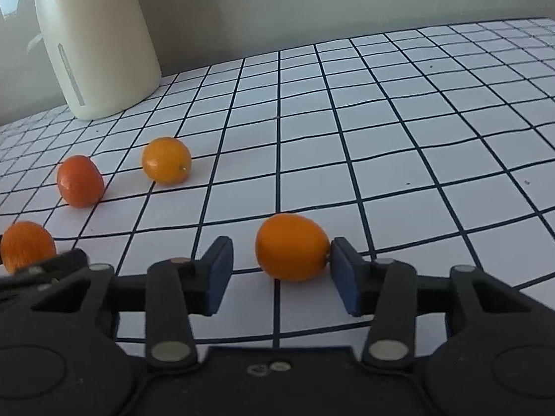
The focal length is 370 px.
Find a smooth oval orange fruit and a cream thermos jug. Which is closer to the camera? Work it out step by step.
Smooth oval orange fruit: pixel (291, 247), depth ≈ 13.8 cm
Cream thermos jug: pixel (95, 36), depth ≈ 36.8 cm
Compare the depths: 13.8 < 36.8
Closer: smooth oval orange fruit
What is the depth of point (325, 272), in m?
0.17
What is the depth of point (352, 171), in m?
0.23
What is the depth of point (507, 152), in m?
0.21
